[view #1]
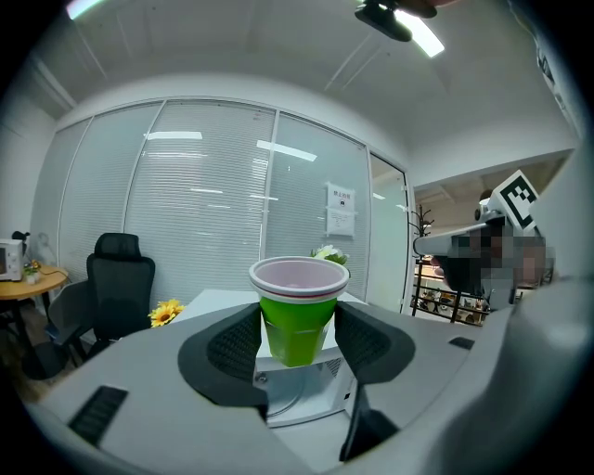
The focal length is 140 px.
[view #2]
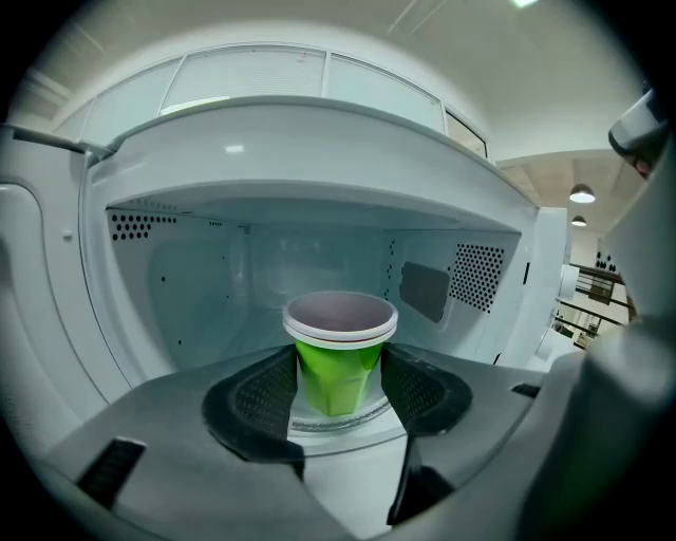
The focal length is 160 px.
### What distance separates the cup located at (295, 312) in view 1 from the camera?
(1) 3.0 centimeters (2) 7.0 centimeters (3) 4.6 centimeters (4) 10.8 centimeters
(2) 7.0 centimeters

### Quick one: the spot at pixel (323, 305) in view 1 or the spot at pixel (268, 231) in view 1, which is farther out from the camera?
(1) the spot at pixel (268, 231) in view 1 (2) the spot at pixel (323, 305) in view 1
(1) the spot at pixel (268, 231) in view 1

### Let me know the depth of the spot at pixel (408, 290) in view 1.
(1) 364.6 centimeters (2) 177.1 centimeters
(2) 177.1 centimeters

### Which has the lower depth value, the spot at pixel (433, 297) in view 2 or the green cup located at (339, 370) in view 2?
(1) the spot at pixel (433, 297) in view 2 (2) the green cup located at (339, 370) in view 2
(2) the green cup located at (339, 370) in view 2

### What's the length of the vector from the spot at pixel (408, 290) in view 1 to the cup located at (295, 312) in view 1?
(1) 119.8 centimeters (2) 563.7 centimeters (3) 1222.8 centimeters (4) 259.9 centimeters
(4) 259.9 centimeters

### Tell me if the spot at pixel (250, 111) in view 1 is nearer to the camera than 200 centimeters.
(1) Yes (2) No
(1) Yes

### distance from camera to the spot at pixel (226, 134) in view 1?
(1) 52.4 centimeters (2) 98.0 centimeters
(2) 98.0 centimeters

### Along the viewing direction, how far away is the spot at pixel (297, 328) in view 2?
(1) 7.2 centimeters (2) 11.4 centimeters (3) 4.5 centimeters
(1) 7.2 centimeters

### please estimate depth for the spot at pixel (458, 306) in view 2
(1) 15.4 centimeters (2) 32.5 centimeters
(1) 15.4 centimeters

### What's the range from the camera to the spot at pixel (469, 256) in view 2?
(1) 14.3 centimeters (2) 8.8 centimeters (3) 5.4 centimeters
(1) 14.3 centimeters

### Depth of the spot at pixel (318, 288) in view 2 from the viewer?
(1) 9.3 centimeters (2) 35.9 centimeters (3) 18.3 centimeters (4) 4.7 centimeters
(2) 35.9 centimeters

